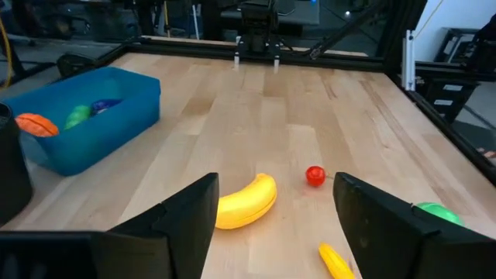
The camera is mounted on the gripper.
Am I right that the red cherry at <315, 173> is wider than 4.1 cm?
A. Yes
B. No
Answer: B. No
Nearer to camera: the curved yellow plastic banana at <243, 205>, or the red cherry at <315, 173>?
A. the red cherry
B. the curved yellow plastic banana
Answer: B. the curved yellow plastic banana
